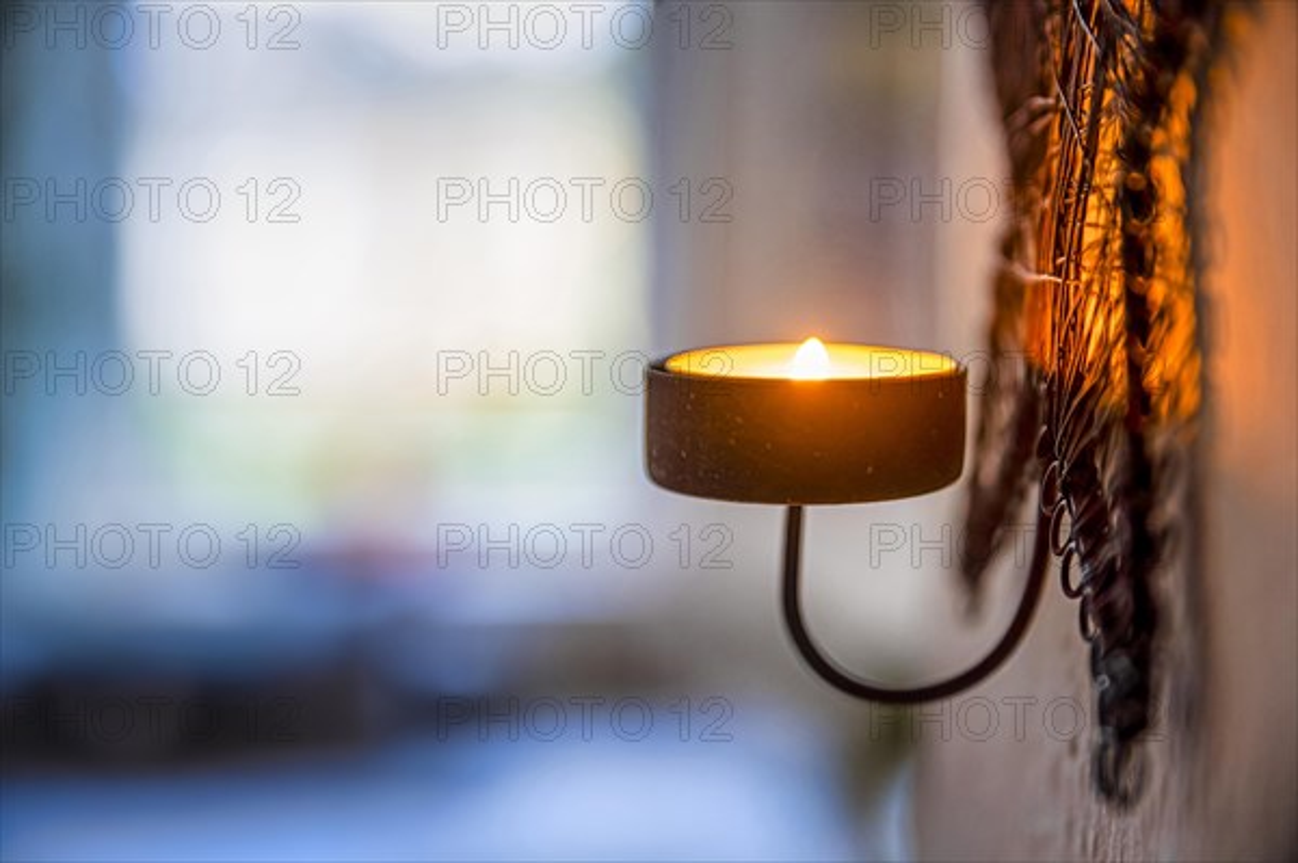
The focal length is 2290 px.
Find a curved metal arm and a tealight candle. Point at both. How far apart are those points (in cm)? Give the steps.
Curved metal arm: pixel (909, 693), depth ≈ 32.7 cm
Tealight candle: pixel (805, 422), depth ≈ 29.2 cm
Difference across the image ≈ 4.2 cm
Depth difference = 32.7 − 29.2 = 3.5 cm
Total distance = √(difference across the image² + depth difference²) = √(4.2² + 3.5²) = 5.5 cm
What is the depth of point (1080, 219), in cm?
29.6
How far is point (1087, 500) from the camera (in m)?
0.296
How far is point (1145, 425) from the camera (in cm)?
28.4
